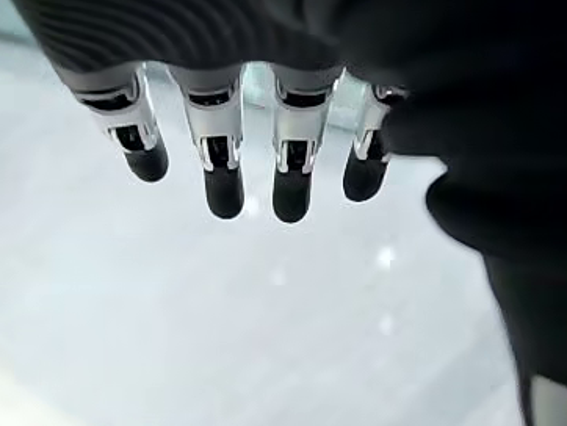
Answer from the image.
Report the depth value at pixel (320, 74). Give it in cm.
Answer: 13.8 centimetres
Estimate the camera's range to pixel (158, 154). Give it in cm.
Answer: 17.4 centimetres
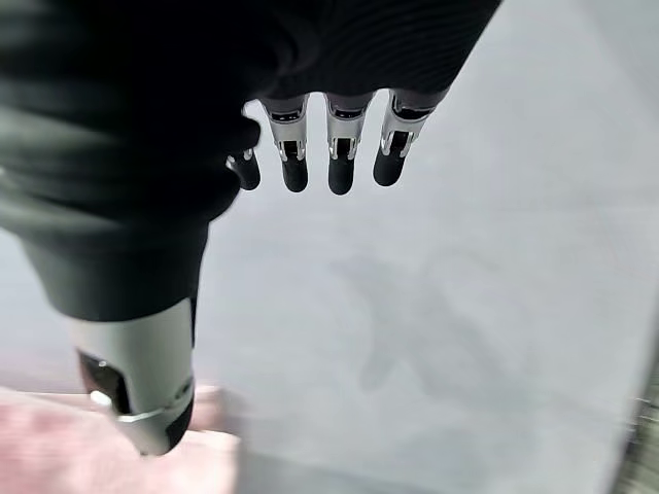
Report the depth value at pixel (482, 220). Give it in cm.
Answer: 36.4 centimetres
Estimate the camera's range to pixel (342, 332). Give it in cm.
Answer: 31.8 centimetres
